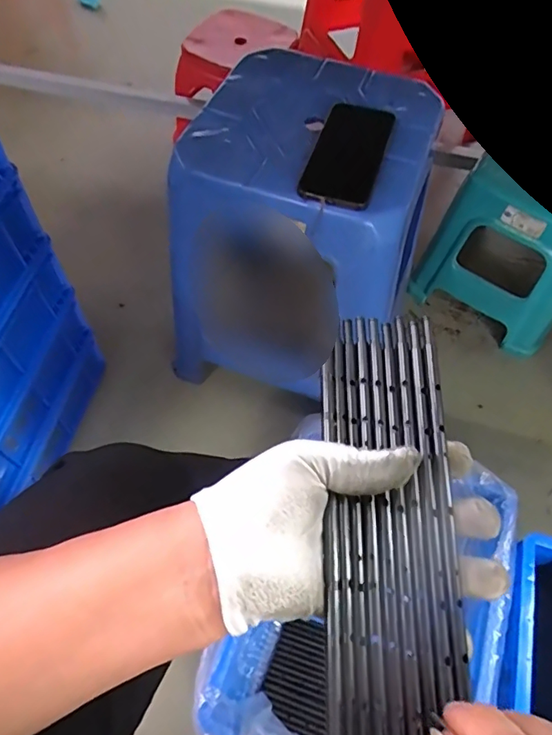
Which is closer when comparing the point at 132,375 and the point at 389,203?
the point at 389,203

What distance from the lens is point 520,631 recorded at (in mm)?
604

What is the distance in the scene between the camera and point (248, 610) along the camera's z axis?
224mm

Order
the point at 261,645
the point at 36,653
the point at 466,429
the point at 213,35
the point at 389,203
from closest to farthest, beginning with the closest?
the point at 36,653, the point at 389,203, the point at 261,645, the point at 466,429, the point at 213,35

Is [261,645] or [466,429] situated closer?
[261,645]

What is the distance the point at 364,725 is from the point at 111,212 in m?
1.11

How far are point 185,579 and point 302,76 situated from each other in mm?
611

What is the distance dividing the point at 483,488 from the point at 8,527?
58.6cm

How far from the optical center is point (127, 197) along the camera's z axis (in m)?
1.14

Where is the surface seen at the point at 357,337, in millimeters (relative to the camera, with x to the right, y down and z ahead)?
(51, -19, 306)

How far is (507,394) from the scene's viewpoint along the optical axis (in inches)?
34.74

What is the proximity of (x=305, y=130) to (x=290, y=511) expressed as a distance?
0.48m

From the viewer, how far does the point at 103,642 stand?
0.727 ft

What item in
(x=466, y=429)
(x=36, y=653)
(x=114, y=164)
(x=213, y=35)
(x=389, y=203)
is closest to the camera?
(x=36, y=653)

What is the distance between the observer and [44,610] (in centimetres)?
22.4

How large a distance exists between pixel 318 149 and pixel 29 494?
0.43 metres

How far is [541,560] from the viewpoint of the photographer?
0.67m

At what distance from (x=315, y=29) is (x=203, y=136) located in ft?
2.77

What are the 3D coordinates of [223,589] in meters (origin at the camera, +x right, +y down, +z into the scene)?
(-0.024, 0.099, 0.221)

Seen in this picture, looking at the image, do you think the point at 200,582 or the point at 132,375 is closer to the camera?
the point at 200,582

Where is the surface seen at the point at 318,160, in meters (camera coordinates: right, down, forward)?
(0.045, -0.220, 0.526)

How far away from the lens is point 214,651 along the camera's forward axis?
576 millimetres

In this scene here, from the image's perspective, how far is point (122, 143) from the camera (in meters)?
1.10
